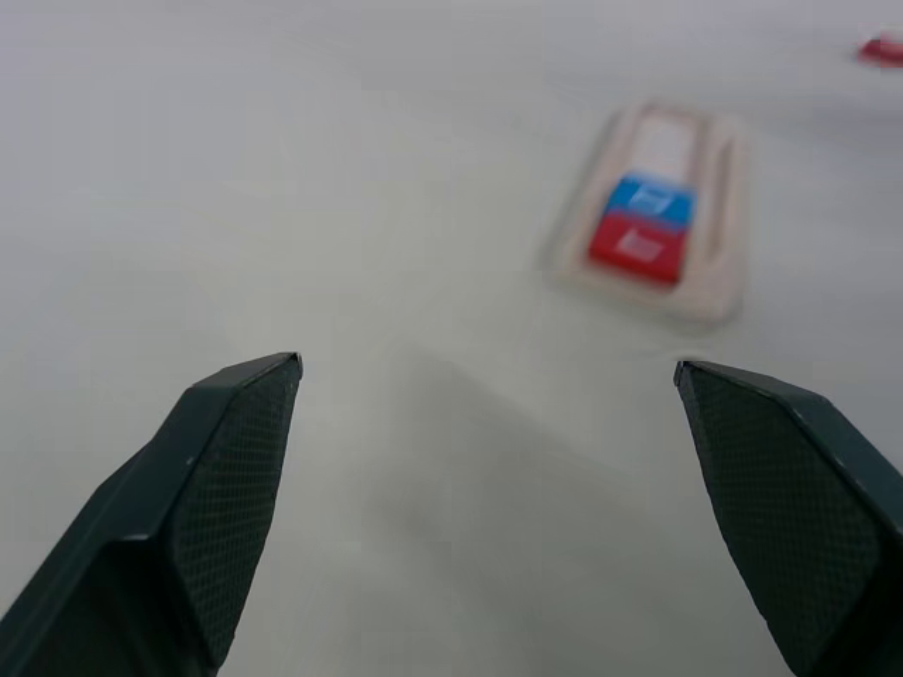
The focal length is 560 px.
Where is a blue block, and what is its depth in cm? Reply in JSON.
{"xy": [663, 200], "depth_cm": 21.6}
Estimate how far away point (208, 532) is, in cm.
6.4
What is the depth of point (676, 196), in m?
0.218
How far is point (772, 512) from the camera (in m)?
0.073
